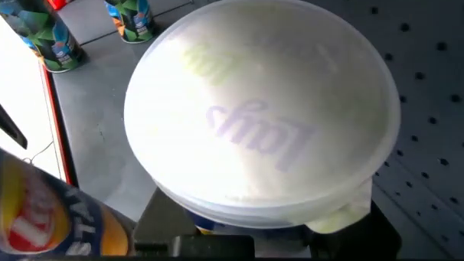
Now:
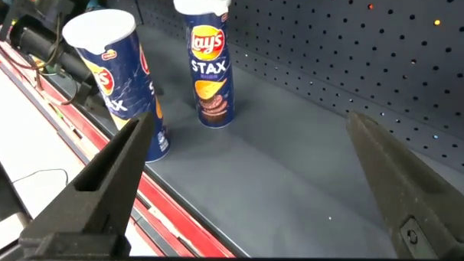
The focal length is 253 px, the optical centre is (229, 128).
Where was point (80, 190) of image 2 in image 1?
on the gripper
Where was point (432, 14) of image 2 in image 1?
out of view
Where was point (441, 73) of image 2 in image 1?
out of view
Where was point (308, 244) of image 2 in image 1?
out of view
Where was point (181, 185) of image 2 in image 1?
out of view
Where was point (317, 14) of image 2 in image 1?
out of view
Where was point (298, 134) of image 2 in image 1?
out of view
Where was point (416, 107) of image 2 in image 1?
out of view
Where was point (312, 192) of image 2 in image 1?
out of view
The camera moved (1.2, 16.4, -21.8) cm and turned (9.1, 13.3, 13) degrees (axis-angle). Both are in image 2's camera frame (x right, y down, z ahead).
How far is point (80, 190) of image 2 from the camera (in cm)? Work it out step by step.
Same point in image 1: it moves with the camera, so can't triangulate
Estimated depth ~ 7.8 cm
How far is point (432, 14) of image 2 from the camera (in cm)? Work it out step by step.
Same point in image 1: out of view, so can't triangulate
Estimated depth ~ 28.0 cm
